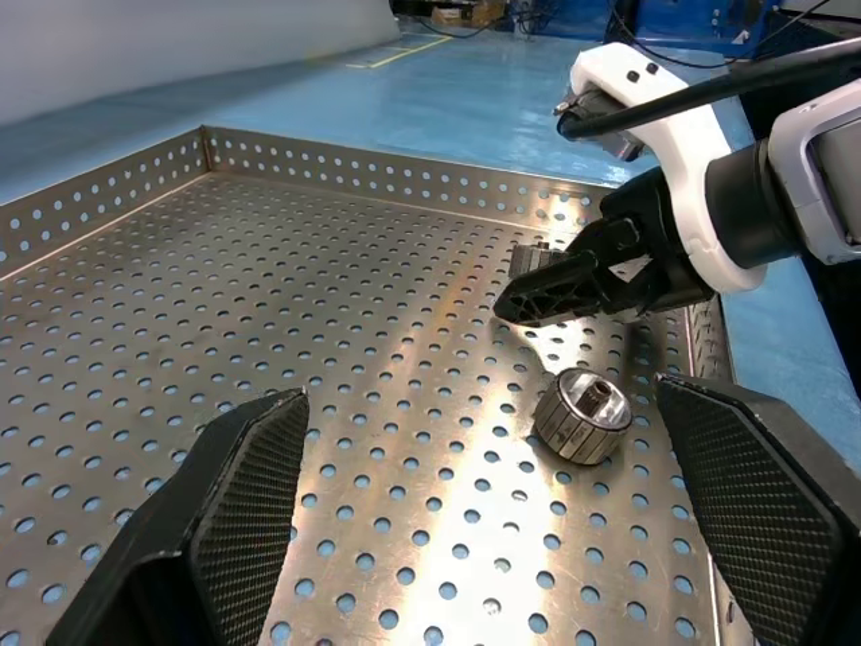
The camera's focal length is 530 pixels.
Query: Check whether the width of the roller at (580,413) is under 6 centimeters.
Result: yes
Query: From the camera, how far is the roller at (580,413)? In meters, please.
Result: about 0.210 meters
